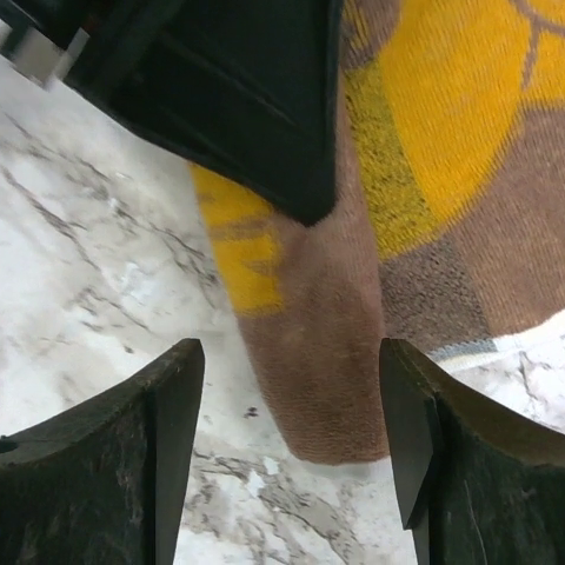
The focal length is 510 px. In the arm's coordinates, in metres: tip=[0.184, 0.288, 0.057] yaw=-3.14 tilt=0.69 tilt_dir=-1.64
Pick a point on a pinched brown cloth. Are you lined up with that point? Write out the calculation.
Pinched brown cloth: at (559, 130)
Going straight down, the gripper lands at: (291, 332)
Offset right in the image ≈ 0.090 m
Offset up in the image ≈ 0.065 m
Image right, in the arm's axes = (cos(yaw), sin(yaw)) = (cos(-3.14), sin(-3.14)) = (-1.000, -0.002)
Image up, in the arm's axes = (-sin(yaw), cos(yaw)) = (0.002, -1.000)
Move = offset right × image right + offset up × image up = 0.090 × (-1.000, -0.002) + 0.065 × (0.002, -1.000) = (-0.090, -0.065) m
Goal = tip + move = (0.184, 0.288) + (-0.090, -0.065) = (0.094, 0.223) m
Length of the move = √((-0.090)² + (-0.065)²) = 0.111 m
Lined up (within 0.02 m)? 0.111 ≥ 0.02, so no
